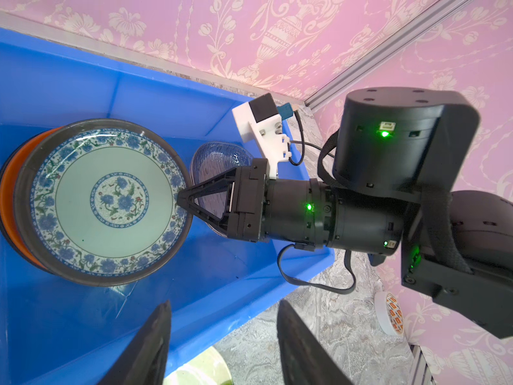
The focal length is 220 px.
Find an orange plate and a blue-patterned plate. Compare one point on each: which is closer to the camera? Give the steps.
Orange plate: at (9, 175), depth: about 17.4 cm
Blue-patterned plate: at (103, 225), depth: about 20.7 cm
Depths: 17.4 < 20.7
Answer: orange plate
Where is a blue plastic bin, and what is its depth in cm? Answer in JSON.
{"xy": [16, 325], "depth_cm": 17.1}
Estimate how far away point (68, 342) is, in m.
0.186
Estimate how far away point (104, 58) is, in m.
0.192
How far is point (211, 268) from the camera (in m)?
0.291
